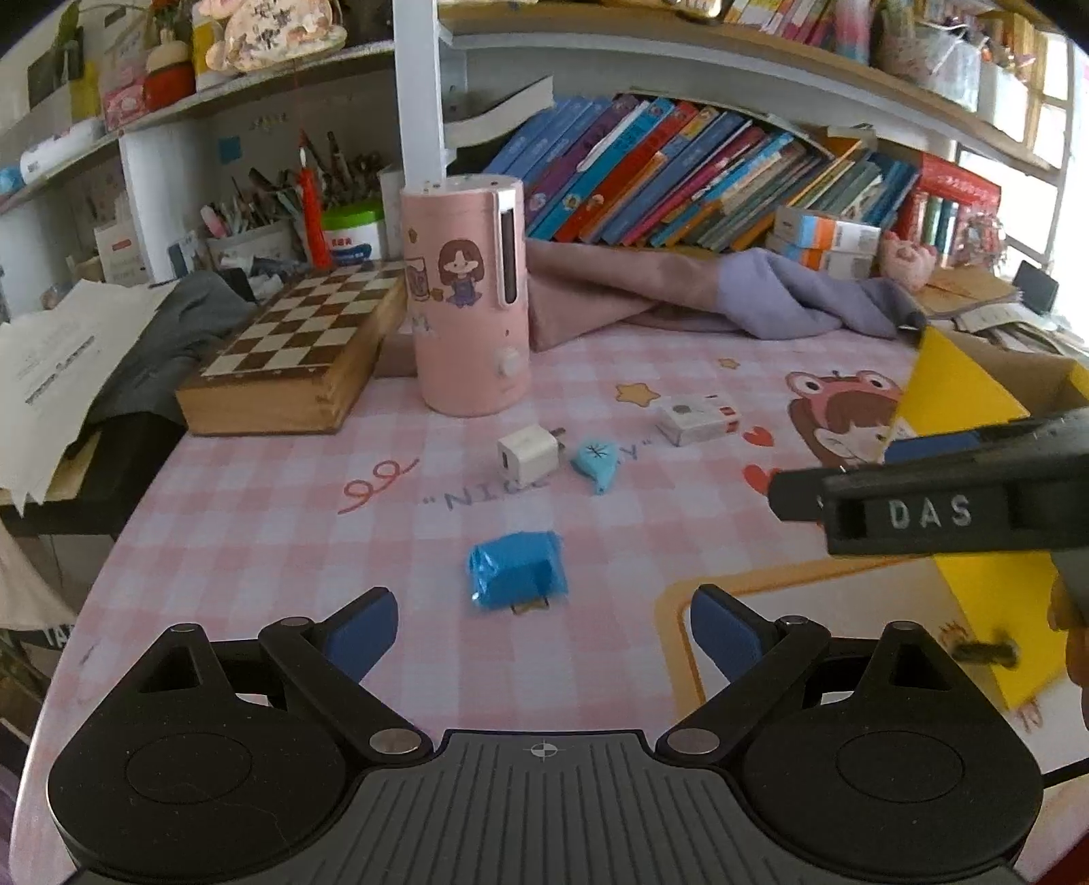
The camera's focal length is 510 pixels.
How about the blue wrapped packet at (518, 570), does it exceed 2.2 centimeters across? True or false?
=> true
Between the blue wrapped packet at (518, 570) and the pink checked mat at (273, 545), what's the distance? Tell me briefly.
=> Just about 15.6 centimeters.
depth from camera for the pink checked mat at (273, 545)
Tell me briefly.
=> Approximately 27.5 centimeters.
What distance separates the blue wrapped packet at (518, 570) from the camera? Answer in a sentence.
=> I'd estimate 24.1 centimeters.
